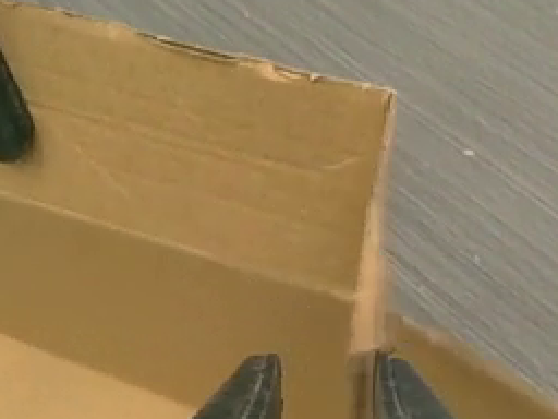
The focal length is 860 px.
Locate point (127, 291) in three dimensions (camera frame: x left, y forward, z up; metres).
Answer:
(0.046, 0.265, -0.025)

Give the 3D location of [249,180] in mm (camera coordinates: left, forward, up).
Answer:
(6, 195, 6)

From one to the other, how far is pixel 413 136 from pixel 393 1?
0.410 feet

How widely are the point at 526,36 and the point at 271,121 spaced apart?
16.65 inches

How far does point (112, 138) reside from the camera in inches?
8.06

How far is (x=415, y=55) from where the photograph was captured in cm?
55.6

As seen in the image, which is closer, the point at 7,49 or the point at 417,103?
the point at 7,49

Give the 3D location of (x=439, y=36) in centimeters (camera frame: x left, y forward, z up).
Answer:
(-10.6, 56.7, 11.4)

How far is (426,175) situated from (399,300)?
0.086m

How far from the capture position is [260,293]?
0.218 meters

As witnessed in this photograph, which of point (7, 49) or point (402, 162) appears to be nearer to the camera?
point (7, 49)

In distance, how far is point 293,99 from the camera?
18.2 centimetres

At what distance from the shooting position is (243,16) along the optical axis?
1.928 feet

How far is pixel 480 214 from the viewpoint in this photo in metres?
0.475

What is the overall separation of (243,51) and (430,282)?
0.689 feet

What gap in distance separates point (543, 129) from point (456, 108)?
2.14 inches

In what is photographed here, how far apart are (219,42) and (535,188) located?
22.7cm

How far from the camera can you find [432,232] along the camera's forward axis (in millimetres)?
469

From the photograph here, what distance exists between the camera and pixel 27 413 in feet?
1.340

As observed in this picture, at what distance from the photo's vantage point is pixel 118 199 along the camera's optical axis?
0.696 feet
